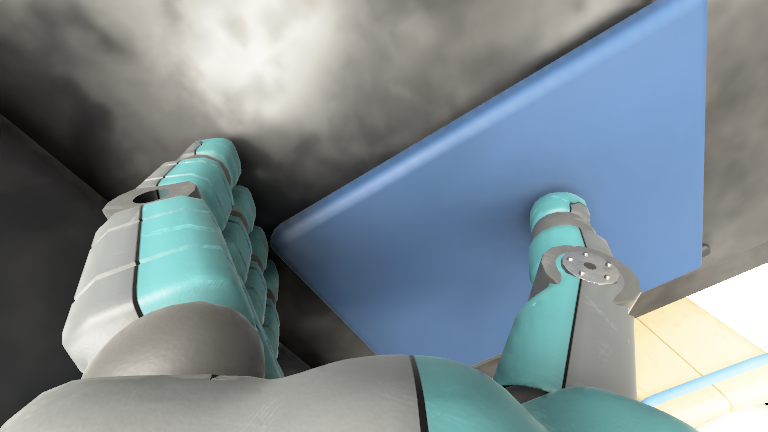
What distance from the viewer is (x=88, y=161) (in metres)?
0.16

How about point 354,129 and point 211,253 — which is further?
point 354,129

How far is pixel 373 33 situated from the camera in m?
0.14

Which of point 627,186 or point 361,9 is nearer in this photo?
point 361,9

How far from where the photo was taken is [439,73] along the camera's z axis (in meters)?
0.15

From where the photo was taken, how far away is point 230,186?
135 millimetres

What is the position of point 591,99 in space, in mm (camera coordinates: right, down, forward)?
(108, -61, 145)

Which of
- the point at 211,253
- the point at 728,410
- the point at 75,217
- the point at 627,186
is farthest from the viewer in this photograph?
the point at 728,410

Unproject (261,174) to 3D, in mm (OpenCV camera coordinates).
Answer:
(-76, -26, 173)

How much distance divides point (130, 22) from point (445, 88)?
15.8cm

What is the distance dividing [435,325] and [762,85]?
263 millimetres

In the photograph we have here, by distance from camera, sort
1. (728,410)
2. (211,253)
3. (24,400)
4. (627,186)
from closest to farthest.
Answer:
1. (211,253)
2. (24,400)
3. (627,186)
4. (728,410)

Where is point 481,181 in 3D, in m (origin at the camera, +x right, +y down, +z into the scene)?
(0.056, -0.020, 0.162)

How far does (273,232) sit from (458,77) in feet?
0.47

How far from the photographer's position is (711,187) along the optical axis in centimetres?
21.0

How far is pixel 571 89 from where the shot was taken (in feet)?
0.47

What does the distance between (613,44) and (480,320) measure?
0.19m

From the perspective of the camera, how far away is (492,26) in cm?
14.7

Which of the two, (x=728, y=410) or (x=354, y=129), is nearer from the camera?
(x=354, y=129)

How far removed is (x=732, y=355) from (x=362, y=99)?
62.6 centimetres

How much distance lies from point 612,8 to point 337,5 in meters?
0.14

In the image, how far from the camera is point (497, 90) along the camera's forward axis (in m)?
0.16

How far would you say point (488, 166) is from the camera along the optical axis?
0.16 m
